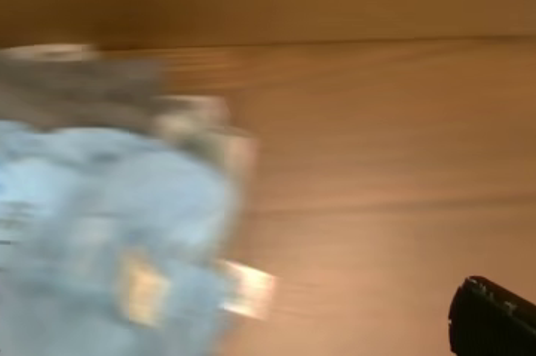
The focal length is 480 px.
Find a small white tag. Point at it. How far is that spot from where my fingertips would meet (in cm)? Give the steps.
Where the fingertips would meet: at (221, 293), depth ≈ 9.5 cm
Small white tag: at (256, 284), depth ≈ 40.2 cm
Ahead = object depth - fingertip depth = 40.2 - 9.5 = 30.7 cm
Right of the fingertips ≈ 2.6 cm
Down from the fingertips ≈ 10.1 cm
Straight-line distance = √(ahead² + right² + down²) = √(30.7² + 2.6² + 10.1²) = 32.4 cm
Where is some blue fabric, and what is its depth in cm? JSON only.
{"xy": [61, 200], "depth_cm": 30.4}
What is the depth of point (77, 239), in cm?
30.3
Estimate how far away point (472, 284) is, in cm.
9.0
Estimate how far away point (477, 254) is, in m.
0.421
